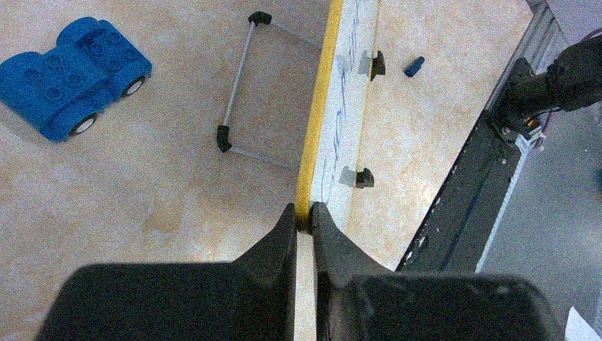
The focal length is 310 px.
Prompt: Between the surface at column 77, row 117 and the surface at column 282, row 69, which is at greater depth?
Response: surface at column 282, row 69

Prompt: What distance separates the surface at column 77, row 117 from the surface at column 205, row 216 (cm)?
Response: 12.4

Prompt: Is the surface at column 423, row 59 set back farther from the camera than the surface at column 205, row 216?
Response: yep

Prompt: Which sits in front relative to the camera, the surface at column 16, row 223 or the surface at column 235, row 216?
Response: surface at column 16, row 223

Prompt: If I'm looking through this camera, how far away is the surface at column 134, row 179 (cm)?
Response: 25.5

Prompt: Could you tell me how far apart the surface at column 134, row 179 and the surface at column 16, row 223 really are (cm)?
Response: 8.0

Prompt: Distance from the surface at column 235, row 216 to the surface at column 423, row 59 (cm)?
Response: 34.5

